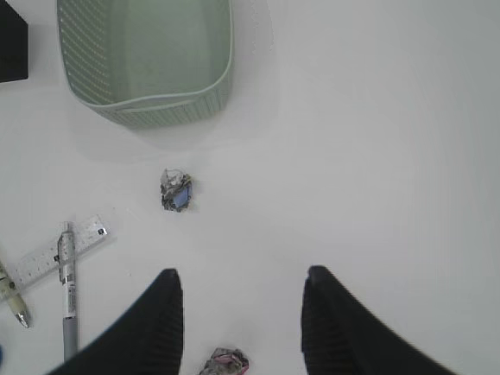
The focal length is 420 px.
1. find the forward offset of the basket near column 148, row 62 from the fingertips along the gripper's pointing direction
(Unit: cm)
39.3 cm
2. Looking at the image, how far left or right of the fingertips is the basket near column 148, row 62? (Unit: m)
left: 0.093 m
